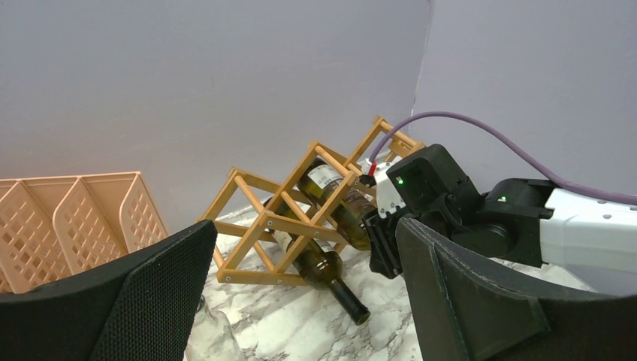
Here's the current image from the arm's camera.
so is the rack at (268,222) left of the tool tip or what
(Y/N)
Y
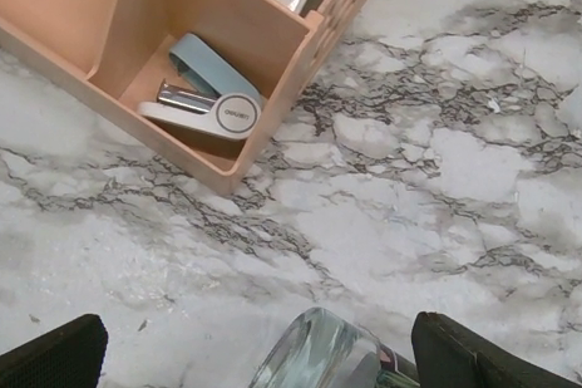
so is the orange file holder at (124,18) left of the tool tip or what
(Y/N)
Y
